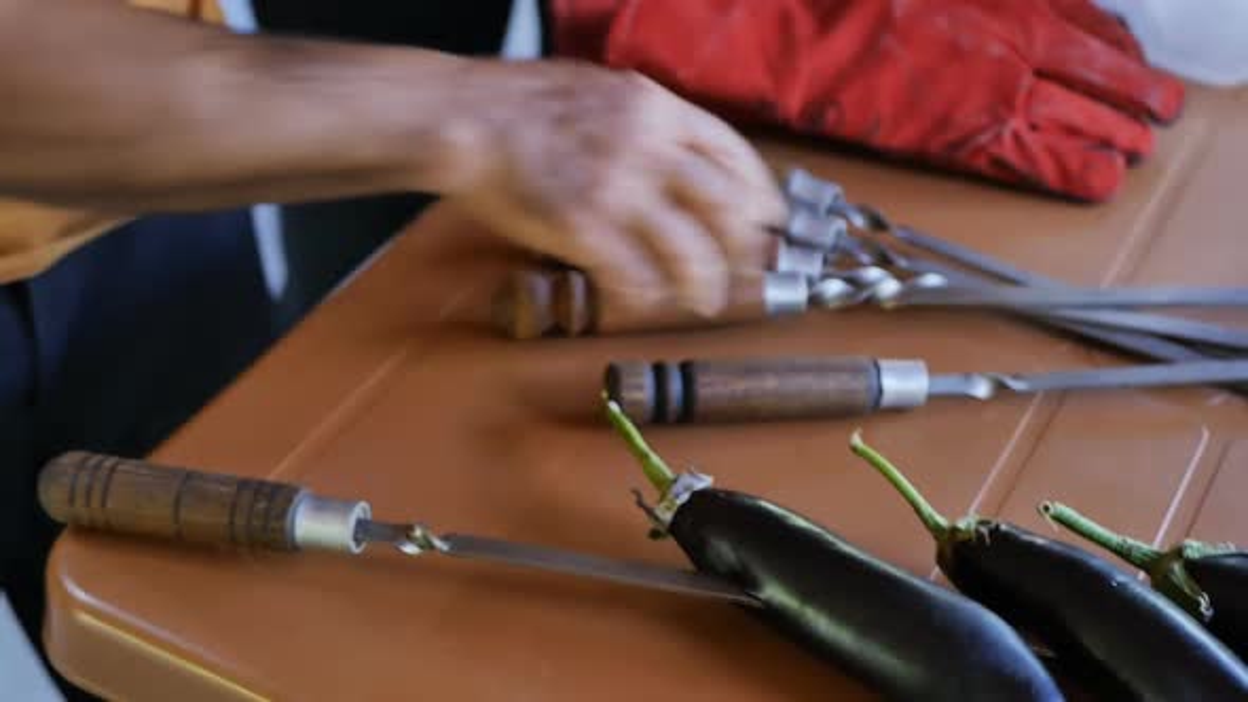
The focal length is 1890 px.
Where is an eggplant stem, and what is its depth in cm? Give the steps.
Position in the image: (1141, 559)
Opposite edges: (1043, 502), (1213, 610)
Size in pixels = sqrt((1213 - 1043)**2 + (610 - 502)**2) = 201 px
Physical size ~ 8.1 cm
Depth = focal length * physical size / size in pixels = 1890 * 8.1 / 201 = 76.2 cm
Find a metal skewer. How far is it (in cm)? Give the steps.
Position in the image: (299, 523)
Opposite edges: (39, 485), (756, 605)
Size in pixels = sqrt((756 - 39)**2 + (605 - 485)**2) = 727 px
Physical size ~ 30.6 cm
Depth = focal length * physical size / size in pixels = 1890 * 30.6 / 727 = 79.6 cm
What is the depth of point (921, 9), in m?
1.048
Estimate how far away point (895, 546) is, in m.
0.815
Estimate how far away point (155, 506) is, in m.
0.799
